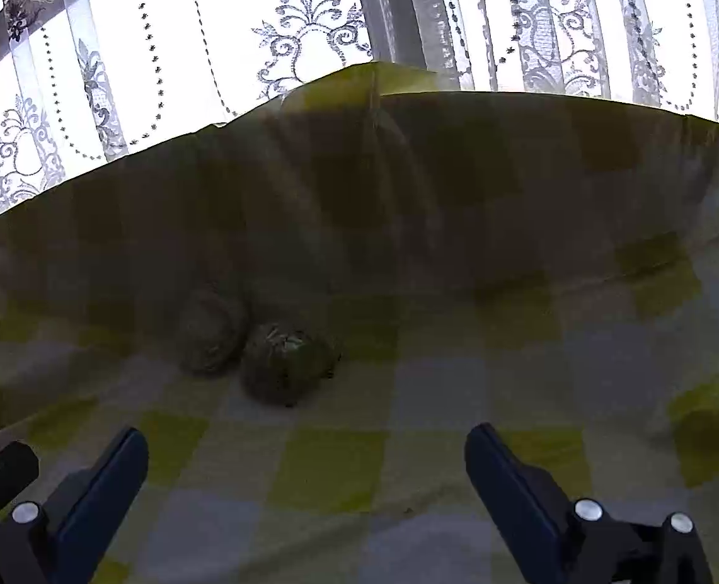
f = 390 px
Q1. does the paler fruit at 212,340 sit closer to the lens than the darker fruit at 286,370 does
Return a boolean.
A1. false

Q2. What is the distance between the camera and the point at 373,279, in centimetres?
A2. 29.0 cm

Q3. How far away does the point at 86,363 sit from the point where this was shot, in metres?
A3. 0.271 m

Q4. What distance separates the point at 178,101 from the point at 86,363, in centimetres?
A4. 25.0 cm

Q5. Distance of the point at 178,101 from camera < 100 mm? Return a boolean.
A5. false

